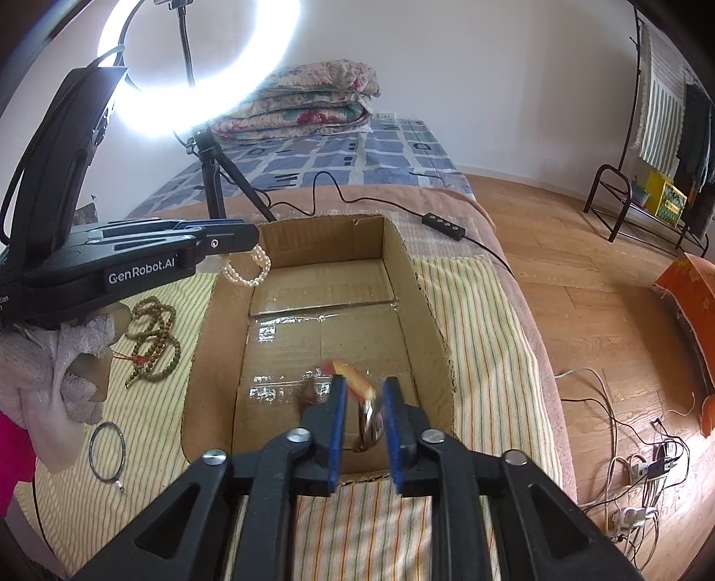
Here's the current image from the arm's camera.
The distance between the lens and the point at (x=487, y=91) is 1022 mm.
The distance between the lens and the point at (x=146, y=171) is 660 mm.
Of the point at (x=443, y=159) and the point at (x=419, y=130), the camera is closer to the point at (x=443, y=159).
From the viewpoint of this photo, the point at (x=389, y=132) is 960 mm away.
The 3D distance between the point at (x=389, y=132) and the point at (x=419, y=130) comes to 147 mm.
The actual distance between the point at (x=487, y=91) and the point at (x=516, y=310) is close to 1496 mm.
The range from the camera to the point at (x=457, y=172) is 613 mm.
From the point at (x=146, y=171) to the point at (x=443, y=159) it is 1004 mm.
